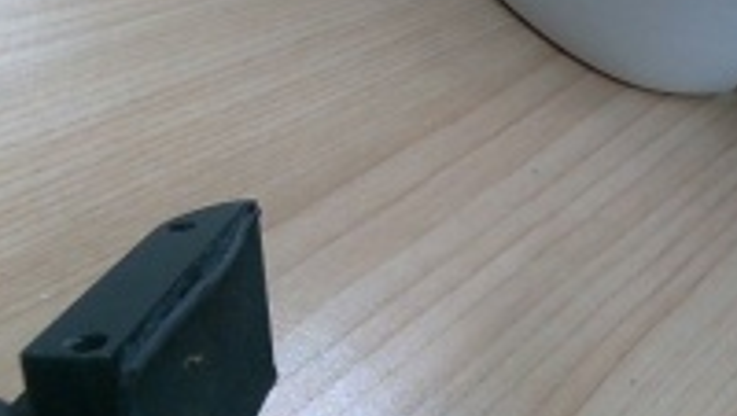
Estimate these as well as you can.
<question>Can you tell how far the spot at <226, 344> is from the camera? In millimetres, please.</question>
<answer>96 millimetres</answer>
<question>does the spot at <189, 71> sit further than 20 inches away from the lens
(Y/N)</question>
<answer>N</answer>
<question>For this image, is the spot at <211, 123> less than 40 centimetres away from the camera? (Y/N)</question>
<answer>Y</answer>
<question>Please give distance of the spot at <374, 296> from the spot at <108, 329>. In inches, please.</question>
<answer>3.9 inches</answer>
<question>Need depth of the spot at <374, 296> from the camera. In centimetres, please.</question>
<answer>17.4 centimetres</answer>
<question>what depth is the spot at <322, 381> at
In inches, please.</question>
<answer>6.3 inches</answer>
